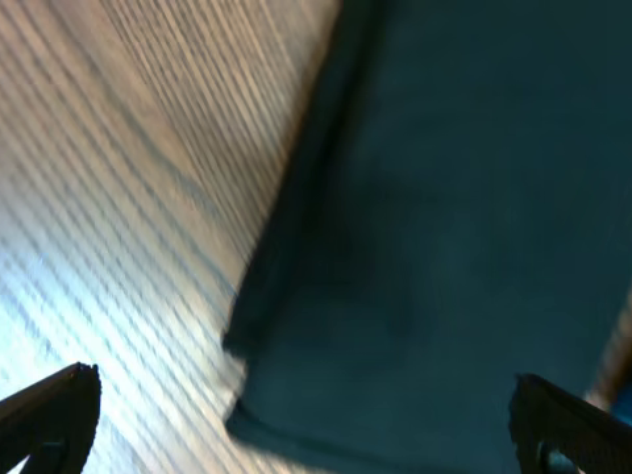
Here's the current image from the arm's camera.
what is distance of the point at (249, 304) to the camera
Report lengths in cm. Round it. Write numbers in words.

nineteen centimetres

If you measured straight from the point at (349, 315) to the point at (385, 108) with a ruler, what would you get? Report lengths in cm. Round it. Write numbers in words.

nine centimetres

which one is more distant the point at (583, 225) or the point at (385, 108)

the point at (583, 225)

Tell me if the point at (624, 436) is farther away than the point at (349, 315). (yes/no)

no

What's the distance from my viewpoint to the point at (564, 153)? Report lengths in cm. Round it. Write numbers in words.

twenty centimetres

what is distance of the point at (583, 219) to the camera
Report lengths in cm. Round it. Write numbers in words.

twenty-one centimetres

